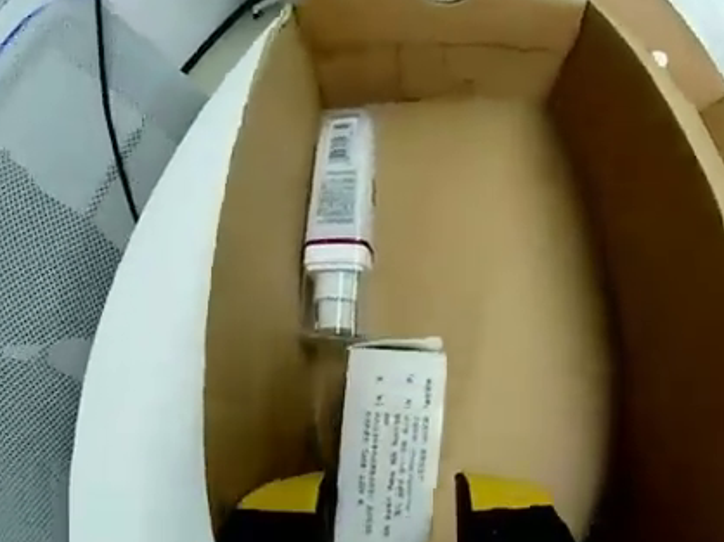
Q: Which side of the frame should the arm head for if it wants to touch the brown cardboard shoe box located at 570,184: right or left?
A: right
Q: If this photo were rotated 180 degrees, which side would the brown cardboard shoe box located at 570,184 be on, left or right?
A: left
